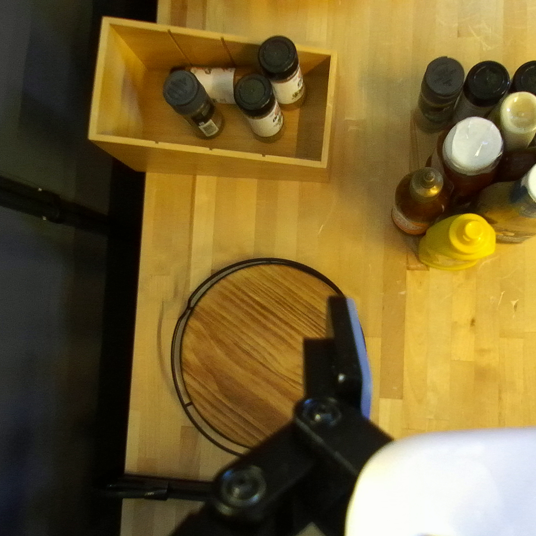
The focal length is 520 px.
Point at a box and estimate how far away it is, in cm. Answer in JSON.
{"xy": [137, 66], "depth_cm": 67.9}
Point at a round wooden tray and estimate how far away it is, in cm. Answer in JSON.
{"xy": [256, 309], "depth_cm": 65.4}
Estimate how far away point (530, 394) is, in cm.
62.2
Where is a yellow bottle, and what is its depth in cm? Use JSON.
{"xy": [458, 240], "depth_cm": 51.7}
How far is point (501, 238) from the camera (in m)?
0.612
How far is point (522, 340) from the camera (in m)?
0.629
